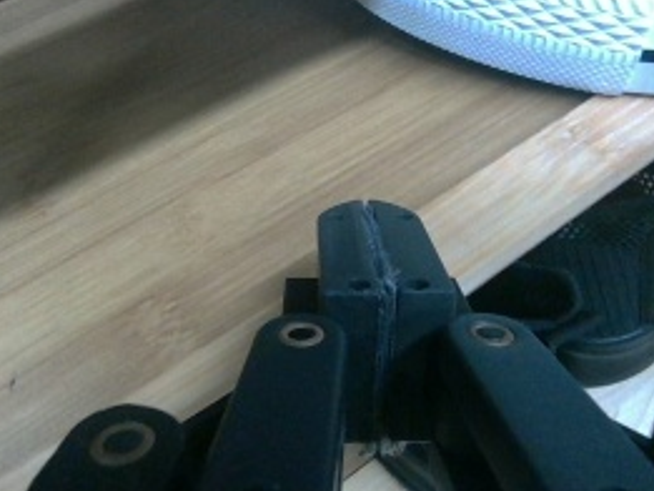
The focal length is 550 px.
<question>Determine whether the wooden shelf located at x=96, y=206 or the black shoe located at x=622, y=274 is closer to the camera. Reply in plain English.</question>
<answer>Going with the wooden shelf.</answer>
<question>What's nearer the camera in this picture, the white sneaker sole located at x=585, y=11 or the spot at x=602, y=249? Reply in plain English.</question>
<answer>It's the white sneaker sole located at x=585, y=11.</answer>
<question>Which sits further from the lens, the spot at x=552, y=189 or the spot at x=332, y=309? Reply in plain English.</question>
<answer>The more distant is the spot at x=552, y=189.</answer>
